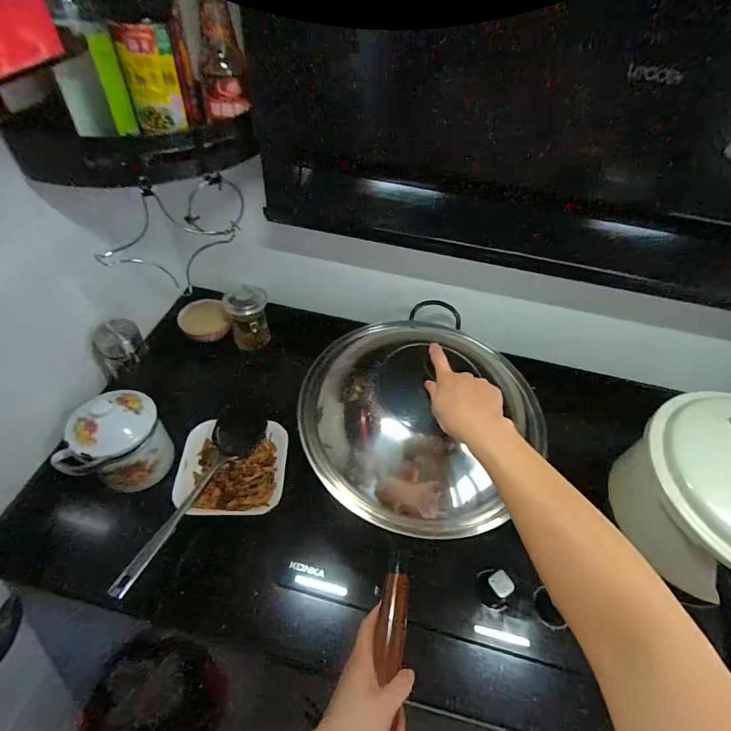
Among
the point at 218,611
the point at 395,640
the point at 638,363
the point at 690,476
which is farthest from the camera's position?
the point at 638,363

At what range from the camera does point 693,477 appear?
55.0 cm

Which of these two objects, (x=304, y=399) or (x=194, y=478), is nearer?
(x=304, y=399)

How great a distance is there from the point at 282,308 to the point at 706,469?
2.634 feet

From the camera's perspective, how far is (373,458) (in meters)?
0.613

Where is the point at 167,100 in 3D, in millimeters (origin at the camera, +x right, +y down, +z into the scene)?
(-248, -331, 511)

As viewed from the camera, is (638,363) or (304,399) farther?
(638,363)

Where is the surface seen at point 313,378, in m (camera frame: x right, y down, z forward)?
(-0.082, 0.020, 0.643)

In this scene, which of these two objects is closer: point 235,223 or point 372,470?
point 372,470

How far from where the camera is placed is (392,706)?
0.385 metres

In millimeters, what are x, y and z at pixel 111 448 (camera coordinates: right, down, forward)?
(-378, 123, 608)

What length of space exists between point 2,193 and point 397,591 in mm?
689

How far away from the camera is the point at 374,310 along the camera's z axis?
1048mm

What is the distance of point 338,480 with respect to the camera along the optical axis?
56.5 centimetres

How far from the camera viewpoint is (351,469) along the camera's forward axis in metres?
0.603

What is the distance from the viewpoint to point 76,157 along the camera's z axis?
0.624m

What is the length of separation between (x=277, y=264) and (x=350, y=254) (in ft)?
0.577

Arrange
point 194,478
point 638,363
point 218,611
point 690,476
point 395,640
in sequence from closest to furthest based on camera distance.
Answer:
point 395,640
point 690,476
point 218,611
point 194,478
point 638,363

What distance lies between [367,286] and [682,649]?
0.866 m

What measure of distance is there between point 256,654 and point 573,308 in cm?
99.0

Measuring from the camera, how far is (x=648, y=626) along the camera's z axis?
10.72 inches

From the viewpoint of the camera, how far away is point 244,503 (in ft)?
2.215

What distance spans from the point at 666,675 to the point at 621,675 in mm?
26
